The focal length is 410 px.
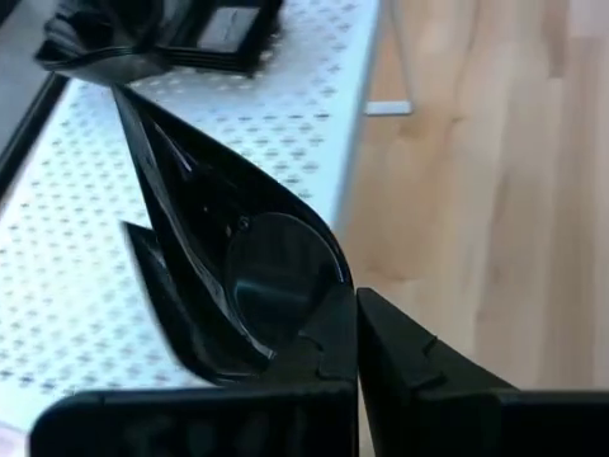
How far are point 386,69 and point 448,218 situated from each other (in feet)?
0.596

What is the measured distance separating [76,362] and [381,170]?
0.903ft

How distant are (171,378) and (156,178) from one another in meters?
0.107

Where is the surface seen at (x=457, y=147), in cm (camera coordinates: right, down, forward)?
(13.6, -7.1, 35.8)

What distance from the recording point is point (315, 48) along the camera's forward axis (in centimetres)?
25.0

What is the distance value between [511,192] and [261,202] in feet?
0.897

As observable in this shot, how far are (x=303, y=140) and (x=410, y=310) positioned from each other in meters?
0.167

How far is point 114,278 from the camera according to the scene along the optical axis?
0.227m

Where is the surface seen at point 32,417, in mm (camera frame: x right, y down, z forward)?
(-136, 94, 208)

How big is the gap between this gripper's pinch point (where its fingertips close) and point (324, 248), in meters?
0.019

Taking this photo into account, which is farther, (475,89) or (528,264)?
(475,89)

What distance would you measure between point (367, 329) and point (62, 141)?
0.946 ft

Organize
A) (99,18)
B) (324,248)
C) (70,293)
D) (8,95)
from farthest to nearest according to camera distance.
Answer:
(8,95) → (99,18) → (70,293) → (324,248)

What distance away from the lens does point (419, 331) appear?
3.03 inches

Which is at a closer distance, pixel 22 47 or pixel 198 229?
pixel 198 229

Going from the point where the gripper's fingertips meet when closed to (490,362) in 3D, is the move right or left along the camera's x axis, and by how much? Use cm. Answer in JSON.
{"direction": "right", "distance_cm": 11.7}

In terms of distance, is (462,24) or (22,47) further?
(22,47)

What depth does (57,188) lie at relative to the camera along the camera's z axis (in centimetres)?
27.3

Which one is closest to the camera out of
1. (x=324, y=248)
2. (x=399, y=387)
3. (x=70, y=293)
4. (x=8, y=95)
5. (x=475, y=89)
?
(x=399, y=387)

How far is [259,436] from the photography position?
36mm

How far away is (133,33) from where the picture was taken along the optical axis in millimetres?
254

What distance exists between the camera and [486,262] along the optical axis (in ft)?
1.021

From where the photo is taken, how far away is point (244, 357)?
123 millimetres

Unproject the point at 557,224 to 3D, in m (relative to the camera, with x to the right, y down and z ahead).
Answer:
(0.194, -0.003, 0.304)

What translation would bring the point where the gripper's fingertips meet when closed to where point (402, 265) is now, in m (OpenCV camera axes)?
(0.066, 0.010, 0.224)

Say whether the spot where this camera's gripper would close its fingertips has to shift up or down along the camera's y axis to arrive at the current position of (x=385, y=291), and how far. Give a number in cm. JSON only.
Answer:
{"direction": "down", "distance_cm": 3.1}

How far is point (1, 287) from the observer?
0.253 m
